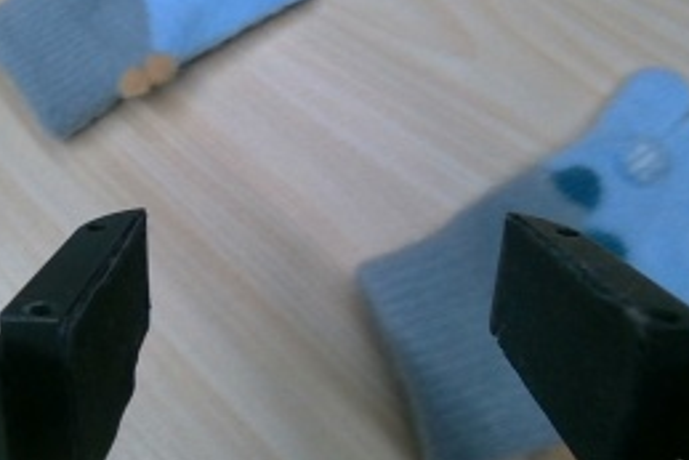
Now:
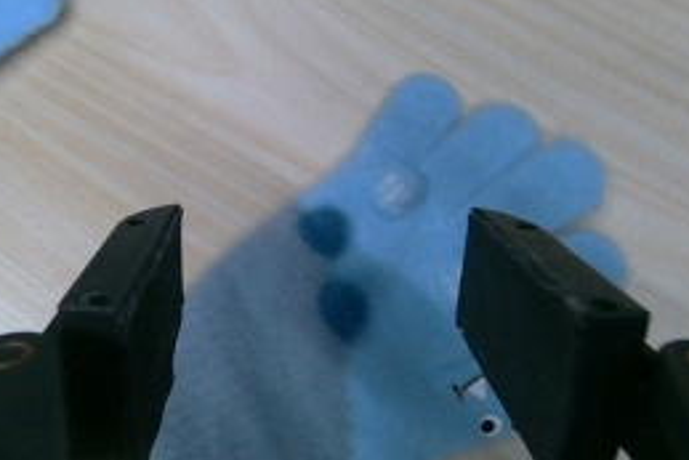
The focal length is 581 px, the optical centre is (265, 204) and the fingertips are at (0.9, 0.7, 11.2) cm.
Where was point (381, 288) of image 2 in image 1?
[628, 247]
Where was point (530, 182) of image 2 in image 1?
out of view
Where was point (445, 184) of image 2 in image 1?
[688, 161]
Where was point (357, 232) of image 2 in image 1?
[608, 194]
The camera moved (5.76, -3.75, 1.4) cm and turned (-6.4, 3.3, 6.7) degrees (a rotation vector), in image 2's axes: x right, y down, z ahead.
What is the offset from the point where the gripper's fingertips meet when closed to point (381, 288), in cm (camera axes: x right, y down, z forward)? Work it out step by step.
Match in image 1: (628, 247)
Lens distortion: small
With the camera's turn undone = (628, 247) rotated by (6.4, -3.3, -6.7) degrees = (582, 142)
Parallax in x = 582 - 381 = 201 px
Pixels from centre = 582 - 265 = 317 px
Depth = (focal length * move right - pixels from centre * move ahead) / parallax = (581 * 5.76 - 317 * 1.4) / 201 = (3346.56 - 443.8) / 201 = 2902.76 / 201 = 14.4 cm
Right of the camera = (x - centre x) * depth / focal length = (381 - 265) * 14.4 / 581 = 2.9 cm
Down from the camera = (y - centre y) * depth / focal length = (288 - 204) * 14.4 / 581 = 2.1 cm
From the fingertips = (right, down, depth) - fingertips = (2.9, 2.1, 14.4) - (0.9, 0.7, 11.2) = (2.0, 1.4, 3.2) cm
Between the fingers? no
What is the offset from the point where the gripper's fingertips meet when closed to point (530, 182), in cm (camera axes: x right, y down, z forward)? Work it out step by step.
Match in image 1: out of view, so can't triangulate
Depth ~ 14.4 cm
Right of the camera = (x - centre x) * depth / focal length = (530 - 265) * 14.4 / 581 = 6.6 cm
Down from the camera = (y - centre y) * depth / focal length = (182 - 204) * 14.4 / 581 = -0.5 cm
From the fingertips = (right, down, depth) - fingertips = (6.6, -0.5, 14.4) - (0.9, 0.7, 11.2) = (5.7, -1.2, 3.2) cm
Between the fingers? no
